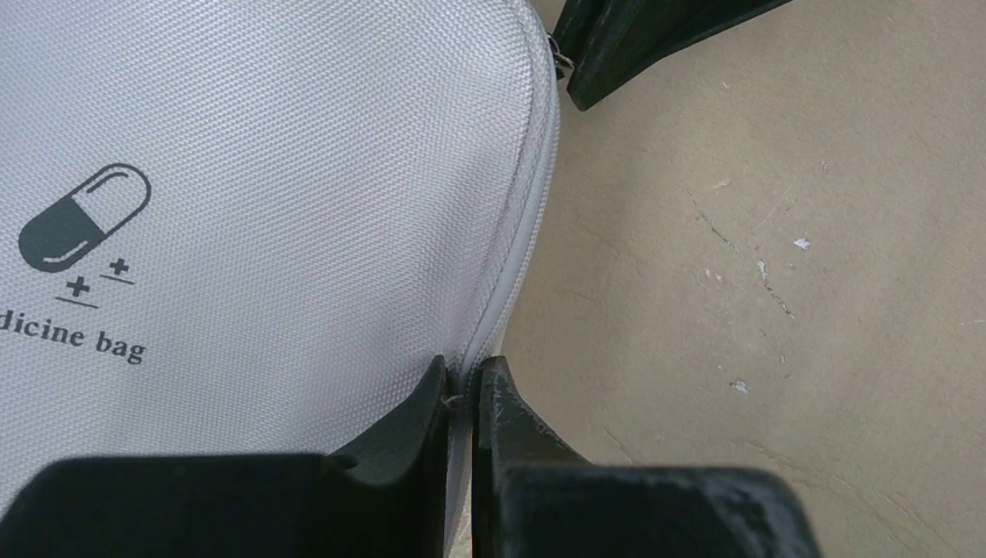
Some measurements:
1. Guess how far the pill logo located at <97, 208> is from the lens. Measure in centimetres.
14.4
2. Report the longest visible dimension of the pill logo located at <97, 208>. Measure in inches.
1.7
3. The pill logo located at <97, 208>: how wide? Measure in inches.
0.7
